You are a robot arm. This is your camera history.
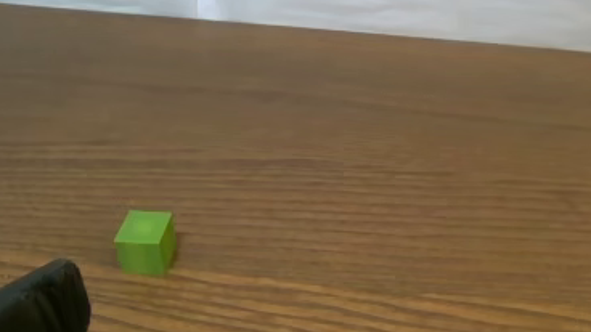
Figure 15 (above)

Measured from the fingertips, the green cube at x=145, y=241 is 0.237 meters away.
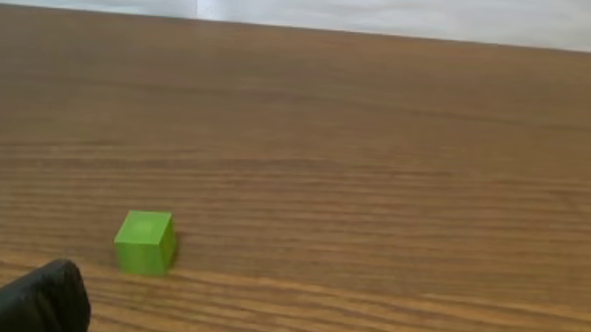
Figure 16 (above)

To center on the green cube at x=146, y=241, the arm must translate left.
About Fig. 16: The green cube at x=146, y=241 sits 0.304 meters from the camera.
